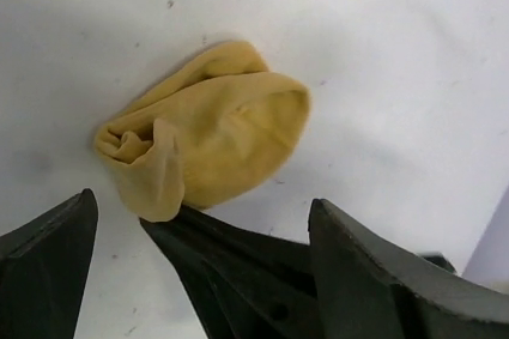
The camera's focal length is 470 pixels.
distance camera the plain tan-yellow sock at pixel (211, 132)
9 inches.
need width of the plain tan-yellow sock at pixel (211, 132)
4 inches.
